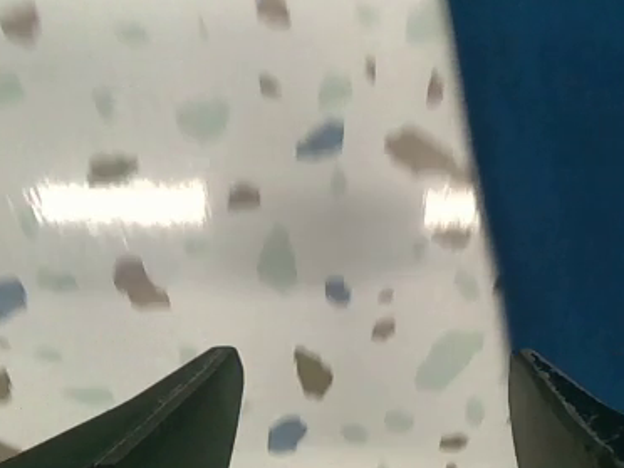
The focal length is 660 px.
how far between the surface at (289, 47) and the surface at (292, 245)
Give it in centimeters. No need to be exact.
6 centimetres
Please tell me the depth of the surface at (287, 403) as seen from the camera. Give it in centimeters. No need to be exact.
23 centimetres
At what distance from the camera does the surface at (529, 348) appear? Give it in centimeters. No need to be exact.
22 centimetres
